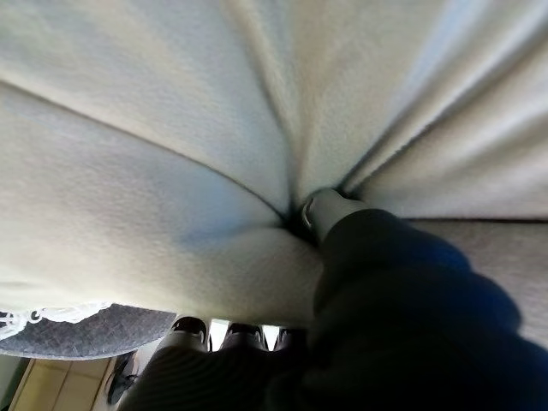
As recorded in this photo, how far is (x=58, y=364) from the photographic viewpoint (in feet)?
3.32
